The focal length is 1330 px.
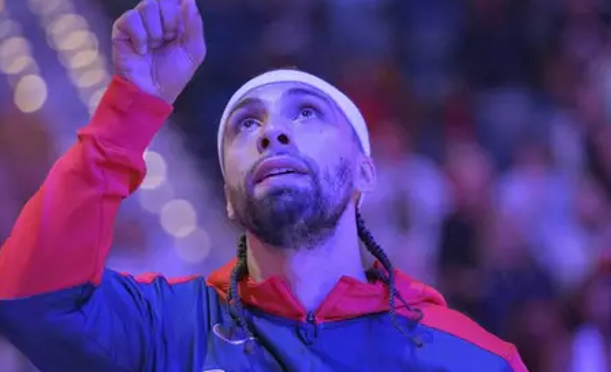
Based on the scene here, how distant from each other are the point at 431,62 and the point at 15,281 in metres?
6.92

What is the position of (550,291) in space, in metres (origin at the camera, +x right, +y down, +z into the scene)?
(1.26, 0.55, 6.84)

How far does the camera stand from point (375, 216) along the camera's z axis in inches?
305

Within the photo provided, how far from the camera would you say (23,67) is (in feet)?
28.6

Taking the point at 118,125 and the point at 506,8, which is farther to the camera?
the point at 506,8

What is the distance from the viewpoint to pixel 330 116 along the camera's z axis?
2.98 m

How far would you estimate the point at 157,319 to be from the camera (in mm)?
2769

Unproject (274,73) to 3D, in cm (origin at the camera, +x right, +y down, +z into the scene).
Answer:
(-7, -26, 304)

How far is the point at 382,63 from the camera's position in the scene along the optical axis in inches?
346

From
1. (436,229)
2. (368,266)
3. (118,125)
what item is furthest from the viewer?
(436,229)

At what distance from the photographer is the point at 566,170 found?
7.85m

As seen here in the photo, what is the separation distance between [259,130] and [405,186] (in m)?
4.96

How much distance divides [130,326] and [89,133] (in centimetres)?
43

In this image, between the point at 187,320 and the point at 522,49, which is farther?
the point at 522,49

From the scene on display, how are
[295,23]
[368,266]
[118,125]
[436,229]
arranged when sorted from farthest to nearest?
[295,23] → [436,229] → [368,266] → [118,125]

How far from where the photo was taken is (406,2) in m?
9.46

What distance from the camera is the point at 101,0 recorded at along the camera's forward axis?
968 centimetres

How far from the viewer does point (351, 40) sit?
30.1ft

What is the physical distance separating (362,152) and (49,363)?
0.92 meters

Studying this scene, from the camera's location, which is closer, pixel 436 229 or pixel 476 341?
pixel 476 341

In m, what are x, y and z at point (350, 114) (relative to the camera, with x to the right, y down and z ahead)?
(0.10, -0.17, 3.09)

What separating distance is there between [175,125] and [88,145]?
21.2 ft

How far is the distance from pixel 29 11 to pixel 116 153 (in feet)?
22.6
